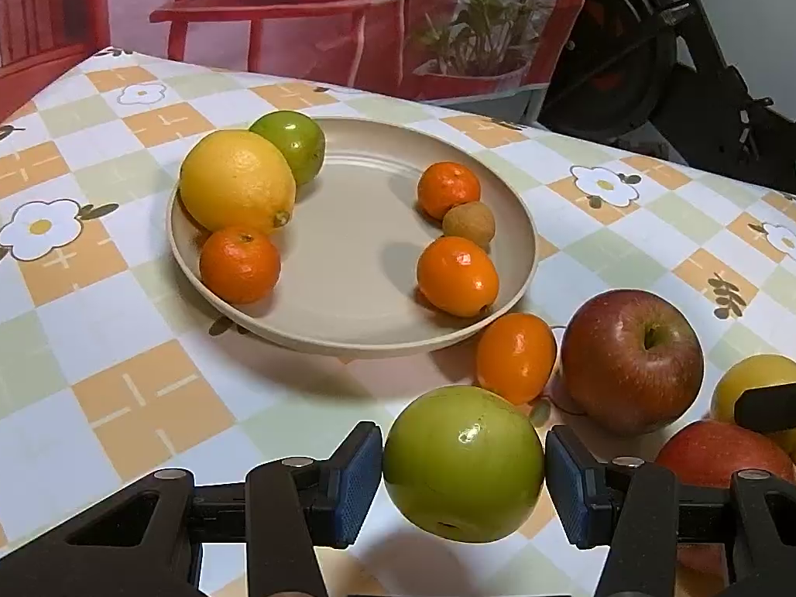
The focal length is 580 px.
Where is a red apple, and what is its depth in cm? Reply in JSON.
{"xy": [631, 359], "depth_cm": 23.0}
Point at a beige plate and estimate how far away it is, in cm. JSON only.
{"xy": [356, 319], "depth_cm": 27.5}
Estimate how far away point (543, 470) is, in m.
0.147
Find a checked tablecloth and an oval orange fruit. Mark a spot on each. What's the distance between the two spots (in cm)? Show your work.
Checked tablecloth: at (46, 396), depth ≈ 20.1 cm
Oval orange fruit: at (516, 358), depth ≈ 24.4 cm
Gap in the image plane ≈ 20.3 cm
Depth gap = 24.4 - 20.1 = 4.3 cm
Total distance = √(gap in the image plane² + depth gap²) = √(20.3² + 4.3²) = 20.8 cm
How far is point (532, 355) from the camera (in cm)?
24.6
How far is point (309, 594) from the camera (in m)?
0.064
